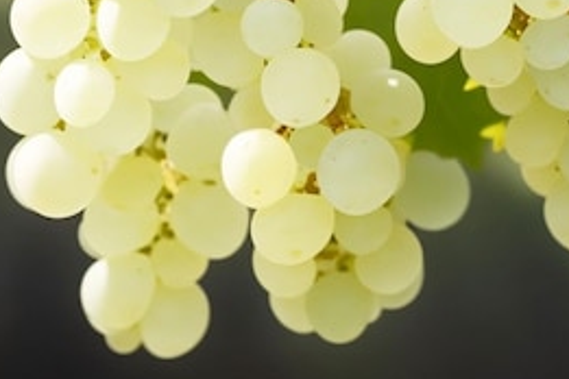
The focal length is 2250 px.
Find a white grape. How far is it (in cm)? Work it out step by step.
Location: (53, 173)
Edge pixels: (5, 164), (97, 186)
Size in the image = sqrt((97 - 5)**2 + (186 - 164)**2) = 95 px
True size ~ 1.7 cm
Distance from the camera = focal length * true size / size in the image = 2250 * 1.7 / 95 = 40.3 cm
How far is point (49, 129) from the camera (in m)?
0.405
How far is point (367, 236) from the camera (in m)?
0.419
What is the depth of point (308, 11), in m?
0.405
